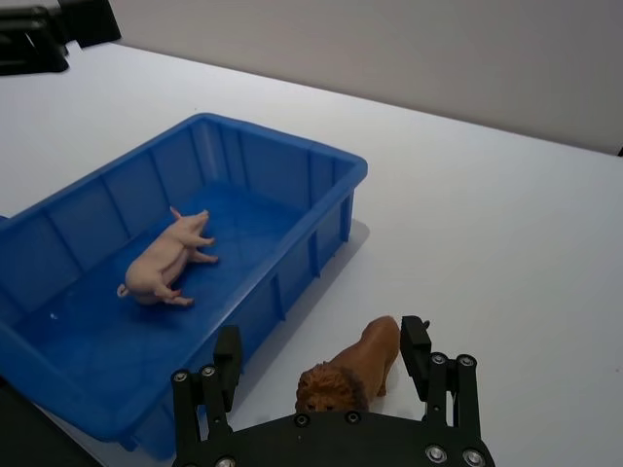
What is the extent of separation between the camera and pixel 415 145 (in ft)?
1.485

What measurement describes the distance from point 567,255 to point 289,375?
0.249 metres

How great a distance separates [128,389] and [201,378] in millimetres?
130

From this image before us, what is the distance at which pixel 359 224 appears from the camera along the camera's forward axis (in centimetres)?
35.2

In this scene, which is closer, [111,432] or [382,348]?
[111,432]

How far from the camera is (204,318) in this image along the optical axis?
0.279 metres

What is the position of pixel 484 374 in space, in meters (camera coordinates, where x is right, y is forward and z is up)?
(0.112, 0.244, -0.090)

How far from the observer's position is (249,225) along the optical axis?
0.350m

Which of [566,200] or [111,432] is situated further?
[566,200]

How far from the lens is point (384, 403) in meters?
0.232

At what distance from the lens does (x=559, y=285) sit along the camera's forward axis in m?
0.294

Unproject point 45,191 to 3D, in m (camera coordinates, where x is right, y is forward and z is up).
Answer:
(-0.282, 0.406, 0.046)

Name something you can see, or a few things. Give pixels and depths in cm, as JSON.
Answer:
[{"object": "flat white tabletop", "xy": [506, 243], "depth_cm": 33.0}, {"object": "bright blue plastic box", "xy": [292, 278], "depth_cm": 26.7}, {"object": "pale pink toy pig", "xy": [161, 268], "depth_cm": 27.9}, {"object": "shaggy brown toy lion", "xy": [362, 363], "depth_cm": 19.7}]

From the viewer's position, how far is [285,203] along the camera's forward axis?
1.208 feet

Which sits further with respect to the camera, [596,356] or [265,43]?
[265,43]

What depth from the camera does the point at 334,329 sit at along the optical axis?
271mm

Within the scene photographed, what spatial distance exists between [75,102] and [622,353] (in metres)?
0.689

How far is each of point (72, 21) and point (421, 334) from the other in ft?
0.647
